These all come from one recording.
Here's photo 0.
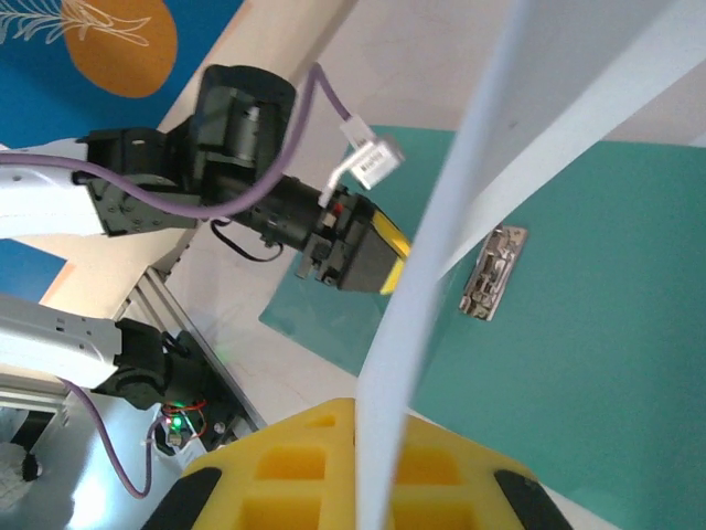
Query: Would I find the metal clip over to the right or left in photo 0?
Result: Right
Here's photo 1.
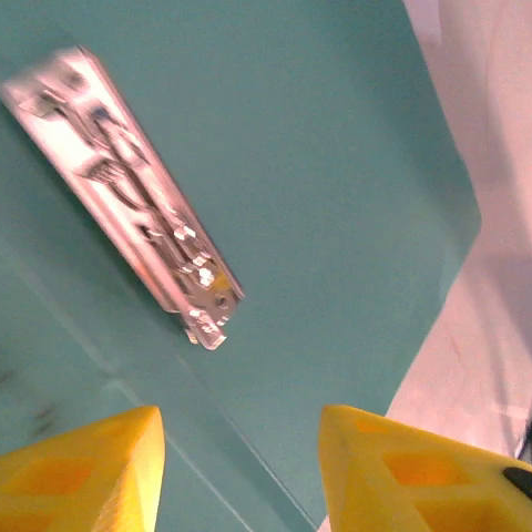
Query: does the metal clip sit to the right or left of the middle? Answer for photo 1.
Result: Left
